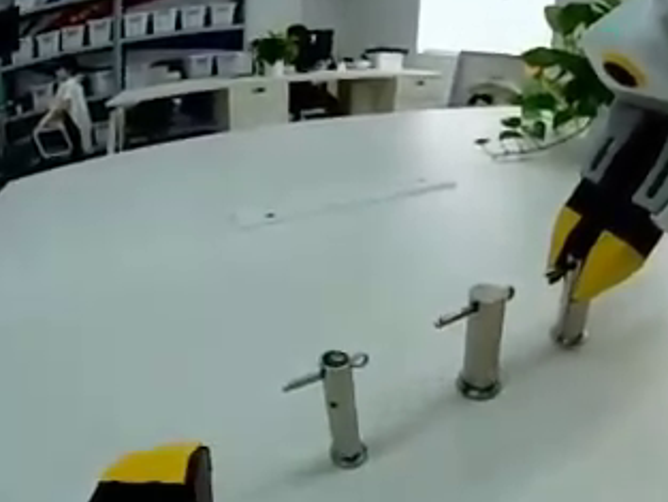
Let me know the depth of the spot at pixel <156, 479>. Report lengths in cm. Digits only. 8.6
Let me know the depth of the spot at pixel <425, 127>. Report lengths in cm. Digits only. 99.5
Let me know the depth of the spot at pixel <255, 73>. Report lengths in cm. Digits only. 339.0
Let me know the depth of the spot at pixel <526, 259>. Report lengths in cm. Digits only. 38.5
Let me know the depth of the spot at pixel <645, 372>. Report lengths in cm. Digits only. 22.9
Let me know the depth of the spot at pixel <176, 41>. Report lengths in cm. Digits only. 441.6
